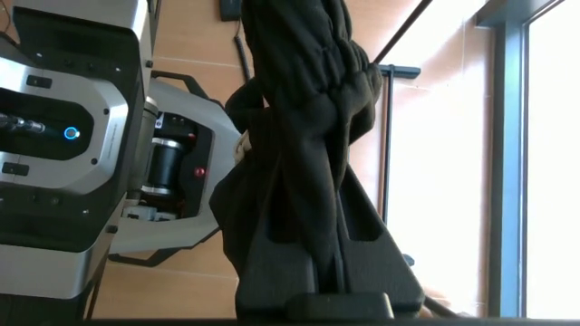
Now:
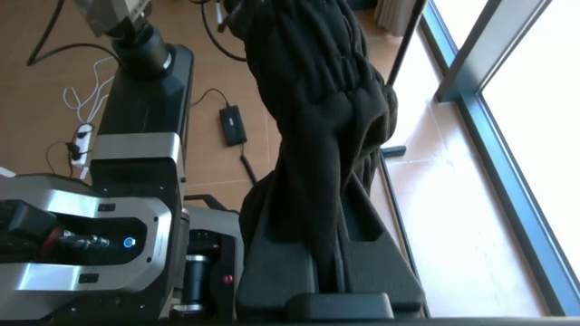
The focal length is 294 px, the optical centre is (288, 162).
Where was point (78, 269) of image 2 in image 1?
[2, 155]
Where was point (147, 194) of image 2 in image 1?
[97, 74]
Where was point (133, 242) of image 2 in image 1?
[77, 134]
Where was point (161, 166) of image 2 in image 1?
[119, 39]
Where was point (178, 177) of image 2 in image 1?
[141, 59]
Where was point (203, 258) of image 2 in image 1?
[176, 145]
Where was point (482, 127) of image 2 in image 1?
[511, 67]
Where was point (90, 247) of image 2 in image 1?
[17, 130]
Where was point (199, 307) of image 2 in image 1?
[167, 192]
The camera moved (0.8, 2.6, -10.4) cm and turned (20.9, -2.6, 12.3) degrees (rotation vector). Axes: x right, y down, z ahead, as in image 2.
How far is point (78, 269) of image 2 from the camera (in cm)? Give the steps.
In image 1: (2, 155)
Lens distortion: too large to triangulate
Depth: about 41.7 cm
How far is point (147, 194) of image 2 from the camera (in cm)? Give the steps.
In image 1: (97, 74)
Lens distortion: small
Without the rotation = (97, 74) rotated by (-20.9, 2.6, -12.3) degrees = (116, 223)
Shift in x = 116 - 147 = -31 px
Pixels from centre = 116 - 288 = -172 px
Depth = (focal length * move right - pixels from centre * move ahead) / shift = (294 * 0.8 - (-172) * (-10.4)) / (-31) = (235.2 - 1788.8) / (-31) = -1553.6 / (-31) = 50.1 cm
